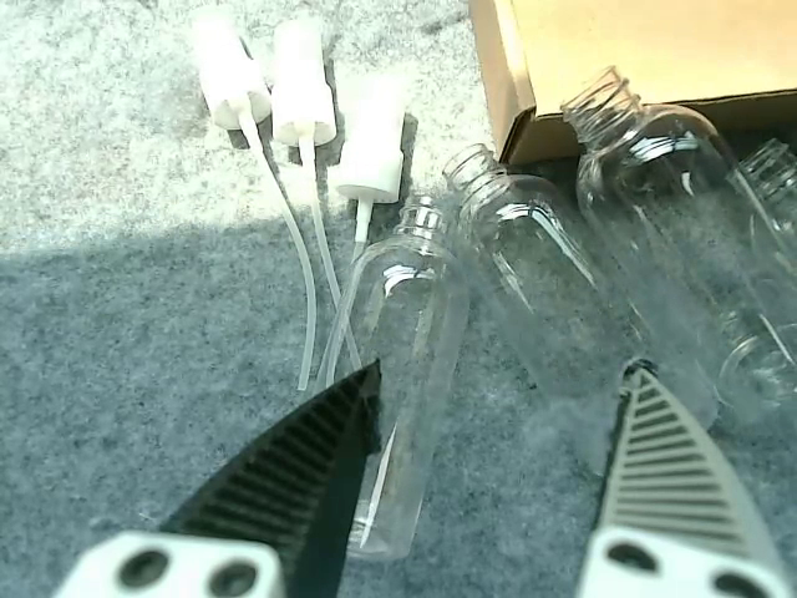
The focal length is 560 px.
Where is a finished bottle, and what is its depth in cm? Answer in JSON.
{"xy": [570, 324], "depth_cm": 19.1}
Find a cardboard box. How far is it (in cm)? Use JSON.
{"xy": [715, 56], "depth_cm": 21.3}
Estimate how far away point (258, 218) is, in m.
0.214
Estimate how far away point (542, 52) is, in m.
0.218
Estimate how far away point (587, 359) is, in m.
0.192
